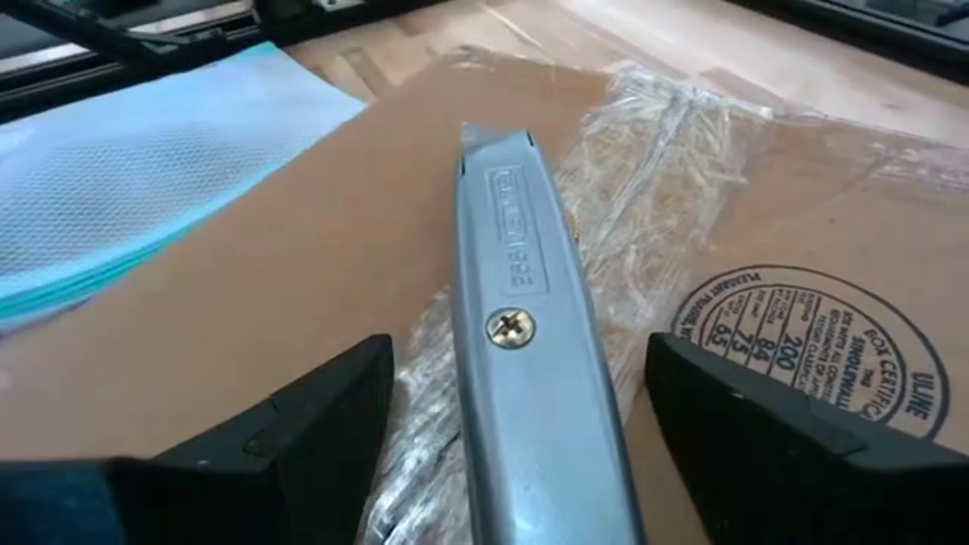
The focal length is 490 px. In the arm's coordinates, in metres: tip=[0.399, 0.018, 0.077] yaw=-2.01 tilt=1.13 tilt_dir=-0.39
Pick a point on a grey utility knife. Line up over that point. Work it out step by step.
Grey utility knife: at (550, 483)
Going straight down, the gripper lands at: (528, 357)
Error right in the image: about 0.002 m
Error up in the image: about -0.034 m
Image right, in the arm's axes = (cos(yaw), sin(yaw)) = (cos(-2.01), sin(-2.01)) = (-0.425, -0.905)
Image up, in the arm's axes = (-sin(yaw), cos(yaw)) = (0.905, -0.425)
Move = error right * image right + error up * image up = 0.002 * (-0.425, -0.905) + (-0.034) * (0.905, -0.425) = (-0.032, 0.013) m
Target = tip + move = (0.399, 0.018) + (-0.032, 0.013) = (0.367, 0.031) m
Distance to move = sqrt((-0.032)^2 + 0.013^2) = 0.035 m
Lined up to begin with (within 0.02 m)? 0.035 >= 0.02, so no
